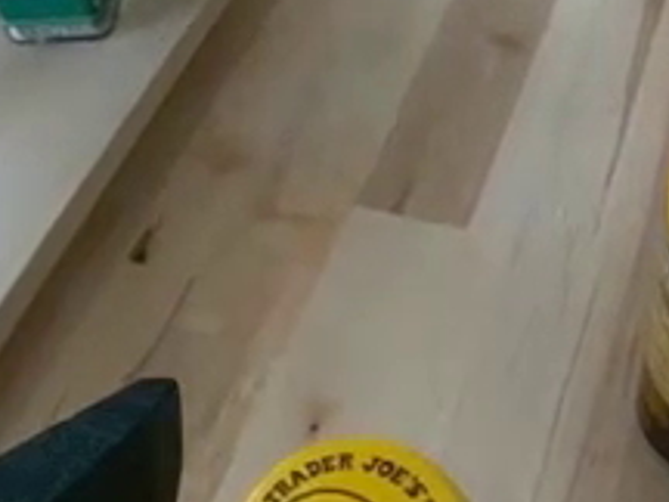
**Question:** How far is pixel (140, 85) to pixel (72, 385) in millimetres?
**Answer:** Roughly 111 mm

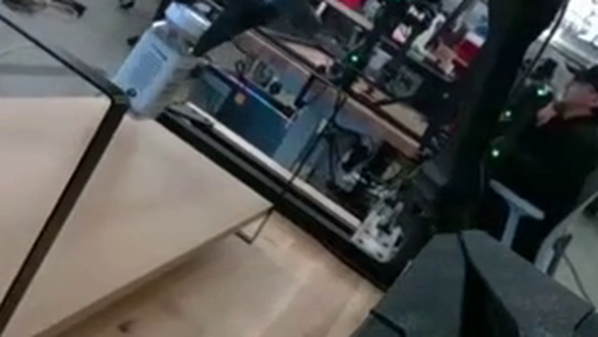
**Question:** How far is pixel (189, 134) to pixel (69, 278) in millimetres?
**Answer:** Roughly 461 mm

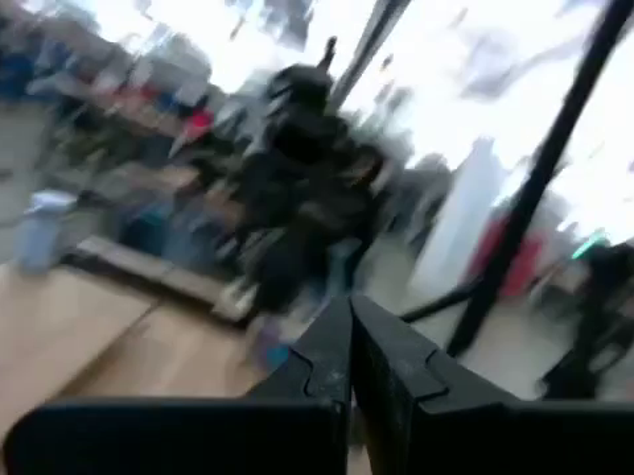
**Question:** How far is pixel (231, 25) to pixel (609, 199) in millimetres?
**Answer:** Roughly 3418 mm

